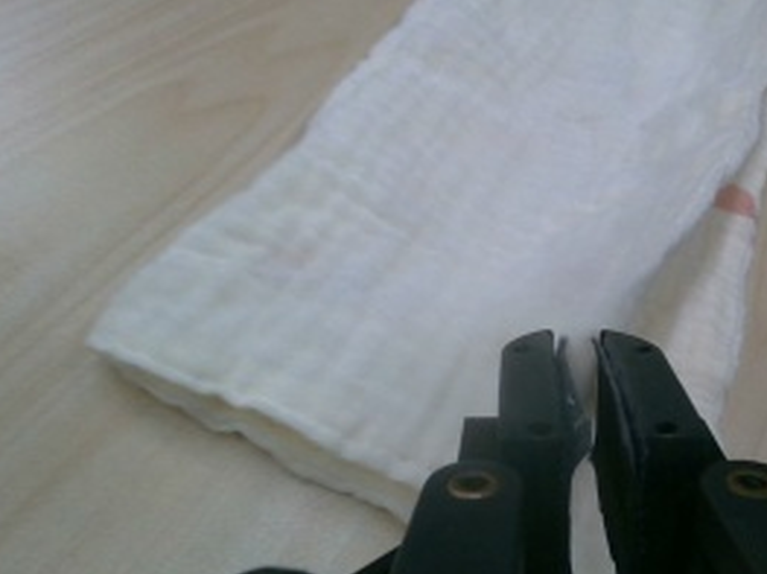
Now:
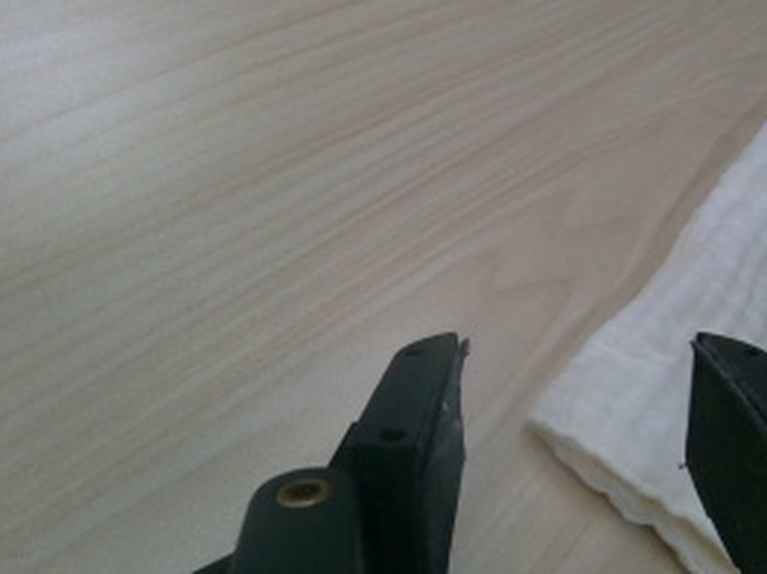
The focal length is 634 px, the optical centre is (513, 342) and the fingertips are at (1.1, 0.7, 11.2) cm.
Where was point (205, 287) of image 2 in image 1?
out of view
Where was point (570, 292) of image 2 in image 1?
[265, 107]
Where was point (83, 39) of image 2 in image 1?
out of view
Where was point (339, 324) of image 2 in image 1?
[6, 153]
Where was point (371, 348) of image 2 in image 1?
[38, 172]
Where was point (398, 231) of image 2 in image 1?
[79, 70]
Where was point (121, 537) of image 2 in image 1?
out of view
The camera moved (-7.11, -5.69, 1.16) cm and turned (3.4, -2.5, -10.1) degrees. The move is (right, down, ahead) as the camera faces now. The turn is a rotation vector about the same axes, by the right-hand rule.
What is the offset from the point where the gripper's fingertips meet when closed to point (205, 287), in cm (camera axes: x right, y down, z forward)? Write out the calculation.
In image 1: out of view, so can't triangulate
Estimated depth: about 15.6 cm
Right of the camera = (x - centre x) * depth / focal length = (205 - 513) * 15.6 / 634 = -7.6 cm
Down from the camera = (y - centre y) * depth / focal length = (287 - 342) * 15.6 / 634 = -1.4 cm
Offset = (right, down, depth) - fingertips = (-7.6, -1.4, 15.6) - (1.1, 0.7, 11.2) = (-8.7, -2.1, 4.4) cm
Would closing now pinch that exact spot? no
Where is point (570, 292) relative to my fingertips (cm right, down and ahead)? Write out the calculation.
In image 1: (265, 107)
Lens distortion: small
Corrected for the turn = (265, 107) rotated by (-3.4, 2.5, 10.1) degrees = (341, 116)
Parallax in x = 341 - 570 = -229 px
Pixels from centre = 341 - 513 = -172 px
Depth = (focal length * move right - pixels from centre * move ahead) / parallax = (634 * (-7.11) - (-172) * 1.16) / (-229) = (-4507.74 - (-199.52)) / (-229) = -4308.22 / (-229) = 18.8 cm
Right of the camera = (x - centre x) * depth / focal length = (570 - 513) * 18.8 / 634 = 1.7 cm
Down from the camera = (y - centre y) * depth / focal length = (292 - 342) * 18.8 / 634 = -1.5 cm
Offset = (right, down, depth) - fingertips = (1.7, -1.5, 18.8) - (1.1, 0.7, 11.2) = (0.6, -2.2, 7.6) cm
Would closing now pinch that exact spot? no
